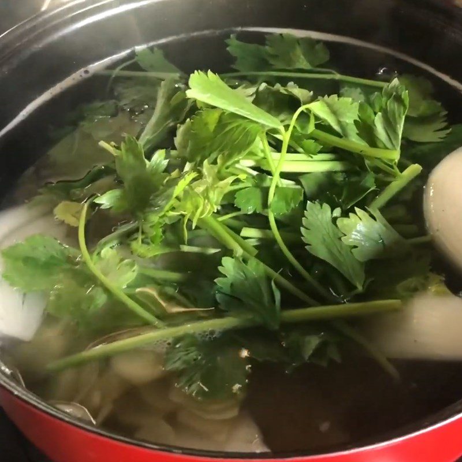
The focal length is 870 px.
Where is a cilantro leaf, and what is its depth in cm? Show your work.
Position in the image: (278, 53)
Edge pixels: (230, 53), (328, 52)
Size in the image = sqrt((328 - 230)^2 + (53 - 52)^2) = 98 px
Physical size: about 5.2 cm
Distance from the camera = focal length * physical size / size in the image = 870 * 5.2 / 98 = 46.2 cm
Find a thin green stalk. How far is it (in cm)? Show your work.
Position in the image: (223, 325)
Edge pixels: (49, 366), (396, 300)
Size in the image = sqrt((396 - 49)^2 + (366 - 300)^2) = 353 px
Physical size: about 14.5 cm
Distance from the camera = focal length * physical size / size in the image = 870 * 14.5 / 353 = 35.7 cm
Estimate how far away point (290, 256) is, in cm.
36.4
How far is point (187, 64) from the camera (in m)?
0.485
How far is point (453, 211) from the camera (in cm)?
39.2
